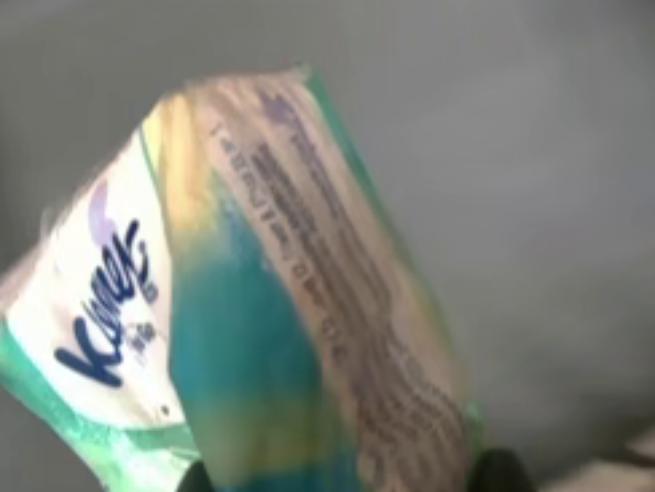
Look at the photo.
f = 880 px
Q1. I want to know how far point (369, 275) is from the camera. In cm, please.
A1. 9 centimeters.

Q2. does point (326, 447) sit closer to the lens than point (71, 380) does
A2. Yes.

Q3. how far away is point (446, 65) from the camera in this shot
In cm, please.
A3. 30 centimeters.

Q4. How far into the scene is point (320, 57), counting from the camera in cm?
A4. 30 centimeters.

